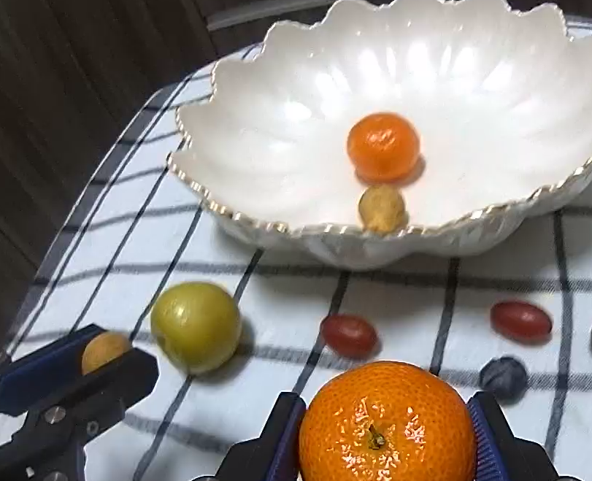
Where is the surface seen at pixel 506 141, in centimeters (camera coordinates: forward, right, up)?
(26.7, 13.5, 6.8)

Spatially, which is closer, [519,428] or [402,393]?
[402,393]

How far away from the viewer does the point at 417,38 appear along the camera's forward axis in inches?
13.47

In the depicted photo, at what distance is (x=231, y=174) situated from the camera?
29.2 centimetres

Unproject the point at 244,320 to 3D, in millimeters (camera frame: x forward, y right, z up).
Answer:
(249, -29, -44)

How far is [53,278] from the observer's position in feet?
1.10

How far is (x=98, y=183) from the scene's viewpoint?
397 millimetres

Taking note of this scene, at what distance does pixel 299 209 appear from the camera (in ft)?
0.92

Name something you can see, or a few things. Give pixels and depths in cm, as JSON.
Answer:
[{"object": "green apple", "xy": [195, 327], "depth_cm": 20.8}, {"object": "blueberry", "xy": [504, 378], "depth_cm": 16.6}, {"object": "large mandarin", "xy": [387, 451], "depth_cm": 8.4}]

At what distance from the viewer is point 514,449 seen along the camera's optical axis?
0.08 metres

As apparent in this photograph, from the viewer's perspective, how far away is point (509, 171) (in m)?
0.25

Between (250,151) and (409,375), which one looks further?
(250,151)

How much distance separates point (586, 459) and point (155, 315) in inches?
8.27

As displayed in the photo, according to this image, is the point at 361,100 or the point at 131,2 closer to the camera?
the point at 361,100

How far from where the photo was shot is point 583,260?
0.655 ft

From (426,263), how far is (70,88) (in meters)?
1.05

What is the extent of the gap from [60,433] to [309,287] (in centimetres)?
16.6
